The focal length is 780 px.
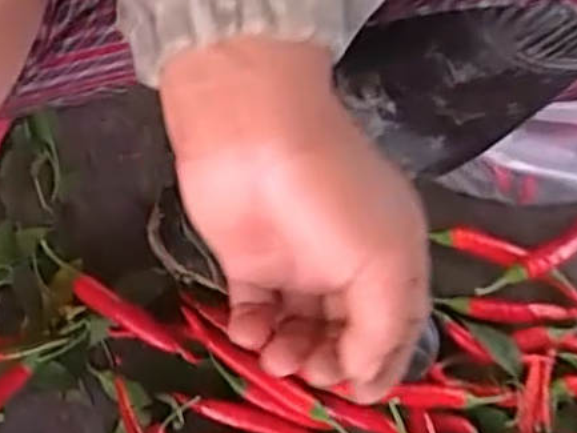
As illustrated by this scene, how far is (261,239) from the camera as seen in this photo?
33.5cm

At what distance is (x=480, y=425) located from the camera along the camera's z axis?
2.237 feet

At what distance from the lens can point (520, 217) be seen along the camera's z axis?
762 mm

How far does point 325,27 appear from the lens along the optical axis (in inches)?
11.71

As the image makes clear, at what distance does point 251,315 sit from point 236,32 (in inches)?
5.03

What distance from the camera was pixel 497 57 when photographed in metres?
0.386

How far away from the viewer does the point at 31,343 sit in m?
0.588

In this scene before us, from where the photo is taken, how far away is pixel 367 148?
304 millimetres

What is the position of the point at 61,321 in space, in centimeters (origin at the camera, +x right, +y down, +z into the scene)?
(-18.3, 8.4, 60.4)

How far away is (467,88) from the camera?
411 millimetres

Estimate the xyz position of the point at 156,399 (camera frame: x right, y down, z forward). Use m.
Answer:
(-0.107, 0.147, 0.609)

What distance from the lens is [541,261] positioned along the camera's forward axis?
705 millimetres

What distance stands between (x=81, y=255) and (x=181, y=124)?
35.6 cm

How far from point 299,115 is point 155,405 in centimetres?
38.6

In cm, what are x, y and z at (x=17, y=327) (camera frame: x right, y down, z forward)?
(-21.8, 8.8, 59.5)

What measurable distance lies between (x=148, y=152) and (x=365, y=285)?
1.306 feet
